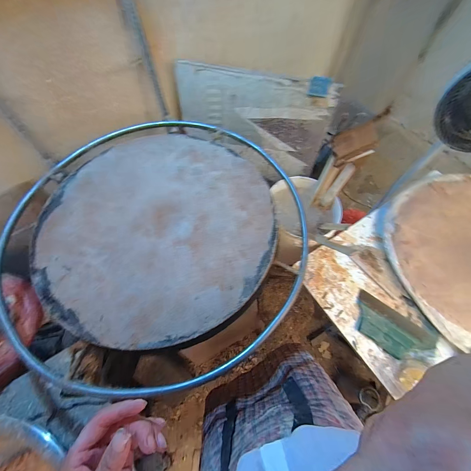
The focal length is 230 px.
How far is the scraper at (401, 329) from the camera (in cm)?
66.2
